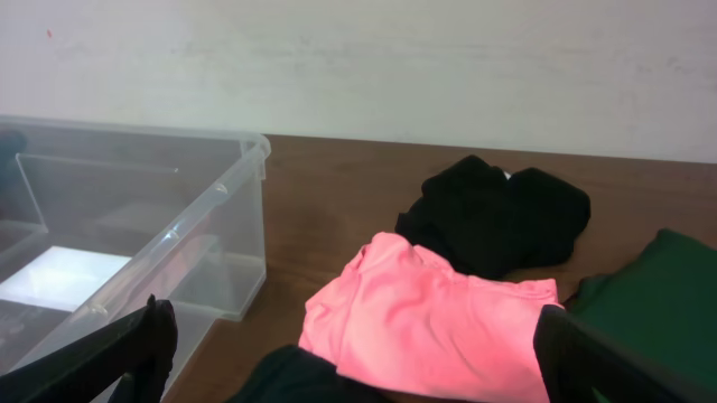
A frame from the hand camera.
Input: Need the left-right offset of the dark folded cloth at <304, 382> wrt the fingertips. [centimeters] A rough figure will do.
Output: left: 3
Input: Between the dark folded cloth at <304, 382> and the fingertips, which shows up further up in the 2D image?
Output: the fingertips
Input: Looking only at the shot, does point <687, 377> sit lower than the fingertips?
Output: yes
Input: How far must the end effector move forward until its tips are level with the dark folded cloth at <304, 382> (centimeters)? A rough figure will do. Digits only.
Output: 9
